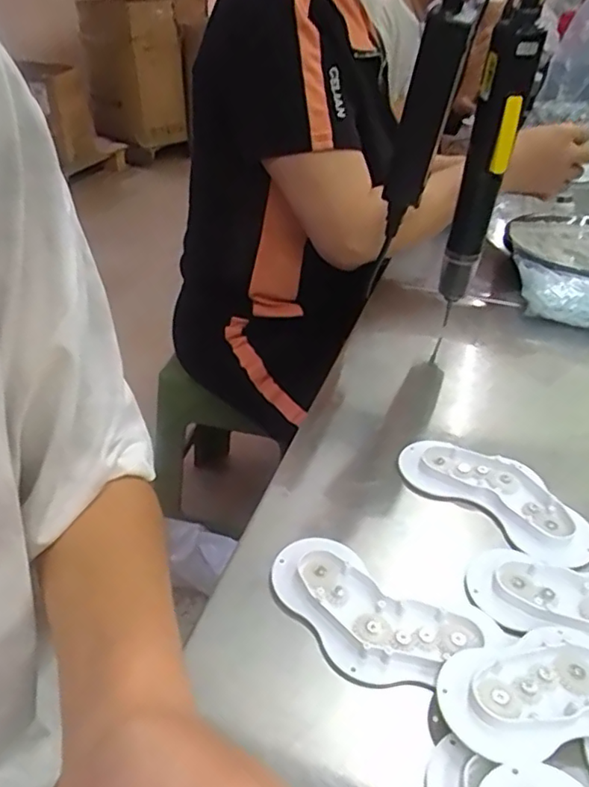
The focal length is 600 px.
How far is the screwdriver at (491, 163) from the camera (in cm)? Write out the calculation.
Edges: (515, 9), (446, 321)
True span across the line of sight ≈ 28.5 cm
Span in the image = √((515 − 446)² + (321 − 9)²) = 320 px
Depth = focal length × true span / span in the image = 600 × 28.5 / 320 = 53.4 cm
